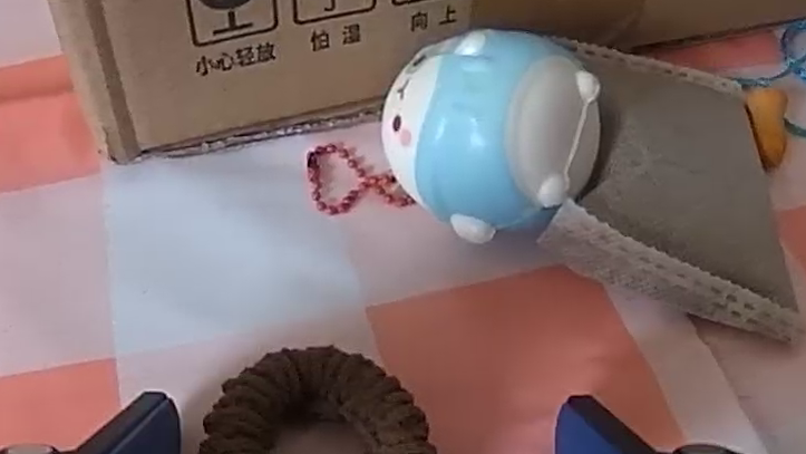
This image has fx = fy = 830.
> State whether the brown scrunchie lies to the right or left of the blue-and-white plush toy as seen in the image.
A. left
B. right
A.
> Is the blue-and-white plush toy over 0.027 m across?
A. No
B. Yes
B.
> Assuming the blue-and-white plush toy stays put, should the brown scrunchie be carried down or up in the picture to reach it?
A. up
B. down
A.
